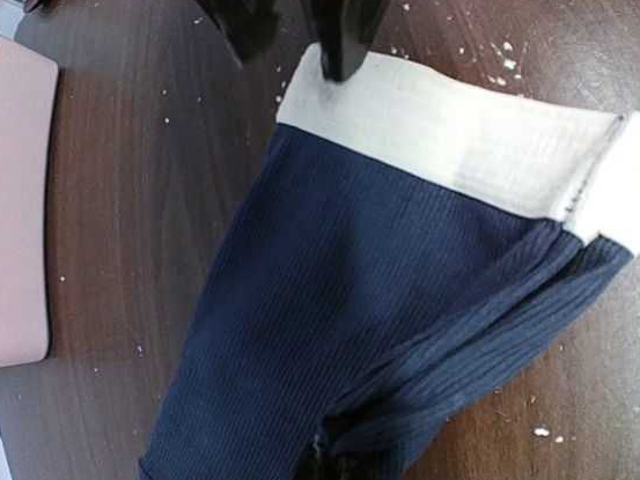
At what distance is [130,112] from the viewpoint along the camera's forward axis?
227 millimetres

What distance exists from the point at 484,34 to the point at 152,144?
182 mm

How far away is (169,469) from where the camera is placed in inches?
6.30

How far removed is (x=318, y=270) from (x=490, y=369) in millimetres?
70

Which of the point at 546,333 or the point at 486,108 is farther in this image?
the point at 486,108

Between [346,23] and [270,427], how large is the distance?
0.464 feet

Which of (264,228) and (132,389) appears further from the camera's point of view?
(132,389)

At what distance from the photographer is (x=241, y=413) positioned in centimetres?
14.7

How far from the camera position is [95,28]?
0.28 meters

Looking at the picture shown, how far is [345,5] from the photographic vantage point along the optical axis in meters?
0.08

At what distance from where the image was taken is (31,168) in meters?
0.26

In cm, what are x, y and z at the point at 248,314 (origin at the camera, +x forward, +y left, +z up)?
(14.8, 2.8, -2.9)

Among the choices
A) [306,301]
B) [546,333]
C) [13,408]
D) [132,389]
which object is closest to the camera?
[546,333]

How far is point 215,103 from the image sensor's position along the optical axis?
188mm

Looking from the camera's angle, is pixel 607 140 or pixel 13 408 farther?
pixel 13 408

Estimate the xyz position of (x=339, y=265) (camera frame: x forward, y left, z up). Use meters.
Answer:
(0.136, -0.007, -0.009)

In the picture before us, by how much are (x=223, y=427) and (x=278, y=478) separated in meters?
0.03

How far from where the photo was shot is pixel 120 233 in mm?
215

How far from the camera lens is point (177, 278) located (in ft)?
0.61

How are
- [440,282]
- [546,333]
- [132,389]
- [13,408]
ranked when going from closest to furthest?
[546,333]
[440,282]
[132,389]
[13,408]

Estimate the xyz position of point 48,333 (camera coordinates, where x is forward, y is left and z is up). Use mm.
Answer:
(249, 214, -71)

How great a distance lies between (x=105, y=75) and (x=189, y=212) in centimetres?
16.5

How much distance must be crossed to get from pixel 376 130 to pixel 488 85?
46 mm
